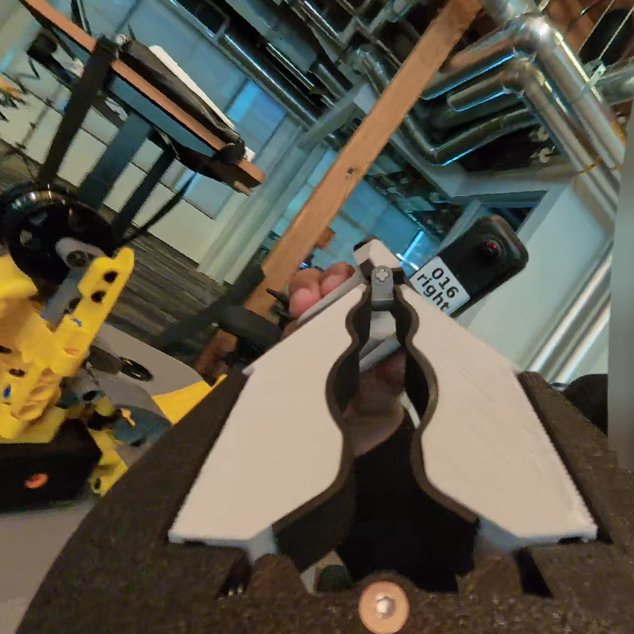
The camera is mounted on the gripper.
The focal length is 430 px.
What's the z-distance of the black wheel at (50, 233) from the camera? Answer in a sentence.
It's roughly 0.16 m from the lens.
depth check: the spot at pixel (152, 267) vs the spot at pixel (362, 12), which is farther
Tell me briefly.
the spot at pixel (152, 267)
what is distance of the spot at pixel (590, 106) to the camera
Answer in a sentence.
It's roughly 2.15 m from the lens.
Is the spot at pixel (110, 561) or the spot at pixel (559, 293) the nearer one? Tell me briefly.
The spot at pixel (110, 561).
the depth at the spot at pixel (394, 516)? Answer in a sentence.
That's 0.30 m.
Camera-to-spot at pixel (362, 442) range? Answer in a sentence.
That's 0.29 m.
